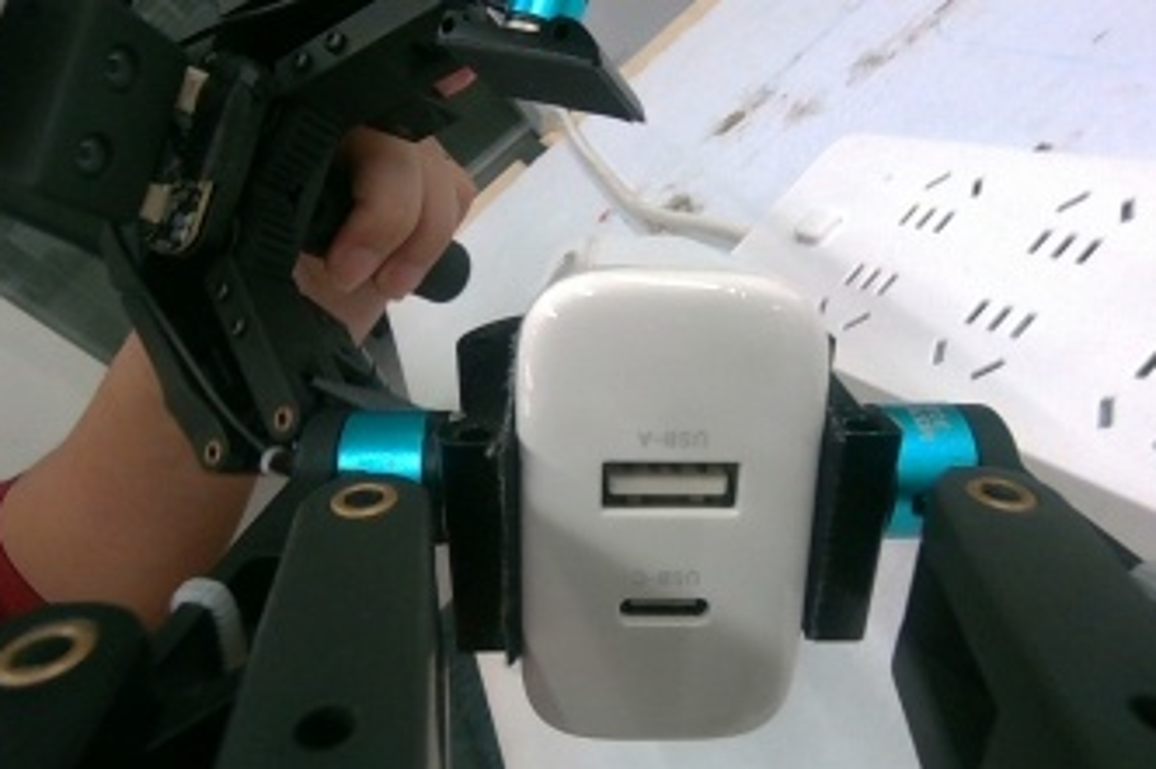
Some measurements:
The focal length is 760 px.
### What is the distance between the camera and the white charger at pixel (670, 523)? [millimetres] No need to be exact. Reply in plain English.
From where the picture was taken, the white charger at pixel (670, 523) is about 90 millimetres away.

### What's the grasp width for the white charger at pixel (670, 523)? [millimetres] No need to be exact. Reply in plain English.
The breadth of the white charger at pixel (670, 523) is about 34 millimetres.

